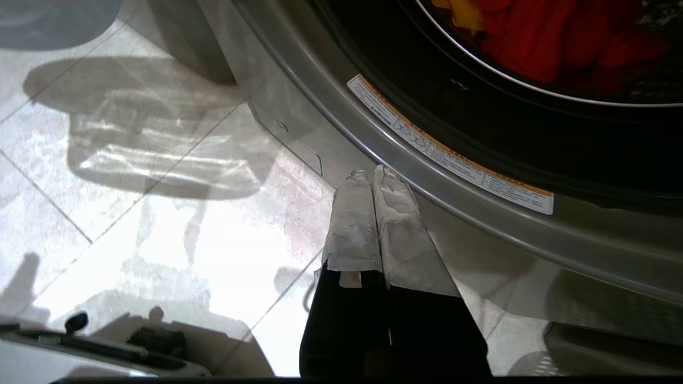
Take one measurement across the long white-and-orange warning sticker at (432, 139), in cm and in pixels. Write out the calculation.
Real size ~ 24.7 cm
Edges: (347, 87), (552, 213)
Size in pixels = sqrt((552 - 347)**2 + (213 - 87)**2) = 241 px
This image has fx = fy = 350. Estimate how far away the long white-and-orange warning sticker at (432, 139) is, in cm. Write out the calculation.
Distance from the camera = focal length * real size / size in pixels = 350 * 24.7 / 241 = 35.9 cm
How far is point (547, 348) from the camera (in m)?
0.620
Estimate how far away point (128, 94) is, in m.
0.728
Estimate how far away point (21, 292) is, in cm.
62.2
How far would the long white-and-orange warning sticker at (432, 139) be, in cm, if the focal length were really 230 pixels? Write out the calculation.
Distance from the camera = focal length * real size / size in pixels = 230 * 24.7 / 241 = 23.6 cm
